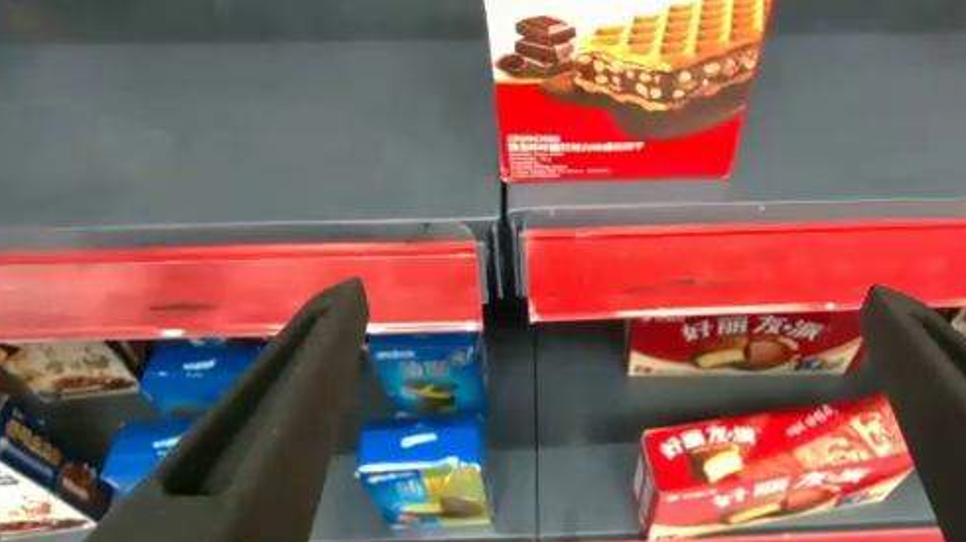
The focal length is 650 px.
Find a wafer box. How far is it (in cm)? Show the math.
Position in the image: (625, 46)
Endpoints: (495, 74), (752, 74)
Span in pixels = 752 − 495 = 257 px
True span ≈ 9.7 cm
Depth = focal length × true span ÷ span in pixels = 650 × 9.7 ÷ 257 = 24.5 cm
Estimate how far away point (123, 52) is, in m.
0.342
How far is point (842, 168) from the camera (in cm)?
29.2
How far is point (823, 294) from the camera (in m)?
0.291
